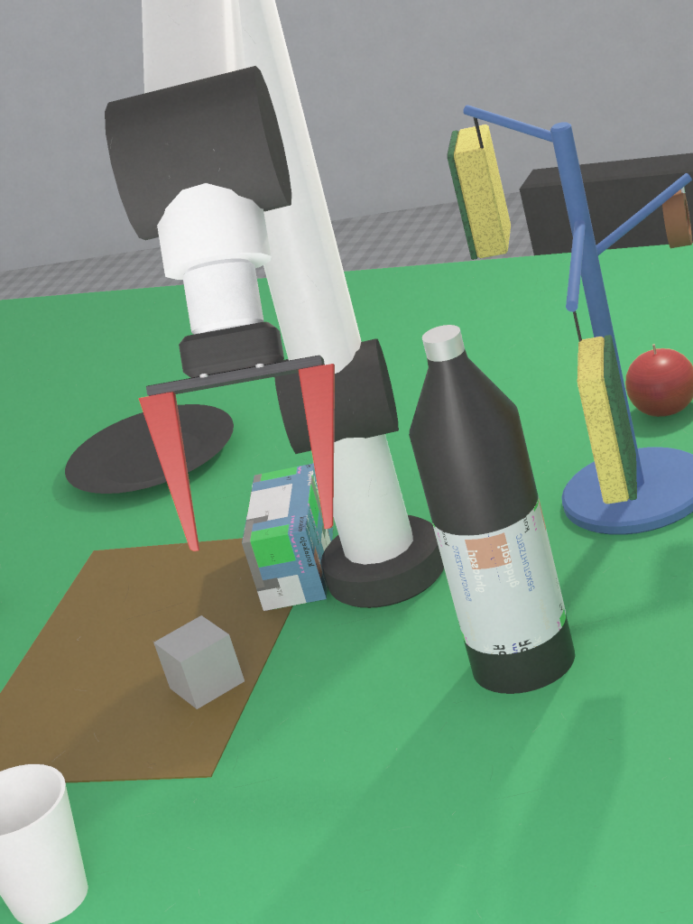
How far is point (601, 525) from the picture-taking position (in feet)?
5.76

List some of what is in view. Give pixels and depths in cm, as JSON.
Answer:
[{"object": "cup", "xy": [39, 848], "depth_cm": 143.3}]

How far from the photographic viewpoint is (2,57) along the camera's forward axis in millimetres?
5338

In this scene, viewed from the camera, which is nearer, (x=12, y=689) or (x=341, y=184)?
(x=12, y=689)

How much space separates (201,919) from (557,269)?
1.12 meters

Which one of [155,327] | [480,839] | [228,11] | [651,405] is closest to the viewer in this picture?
[228,11]

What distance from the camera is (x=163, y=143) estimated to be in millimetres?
1126

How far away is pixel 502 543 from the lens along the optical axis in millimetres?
1514

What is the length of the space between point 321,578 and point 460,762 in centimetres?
31.2

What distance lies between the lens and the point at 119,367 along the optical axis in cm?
239.3

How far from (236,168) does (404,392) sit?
1014 mm

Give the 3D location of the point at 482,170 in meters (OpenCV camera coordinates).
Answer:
(0.121, -0.259, 1.713)

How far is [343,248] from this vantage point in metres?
5.16

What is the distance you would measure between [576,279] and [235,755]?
1.587 feet

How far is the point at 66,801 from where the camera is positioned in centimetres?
145.2

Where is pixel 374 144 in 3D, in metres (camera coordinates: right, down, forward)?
(0.075, -0.862, 5.226)

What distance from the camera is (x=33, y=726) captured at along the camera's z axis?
1717mm

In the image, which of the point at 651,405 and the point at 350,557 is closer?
the point at 350,557
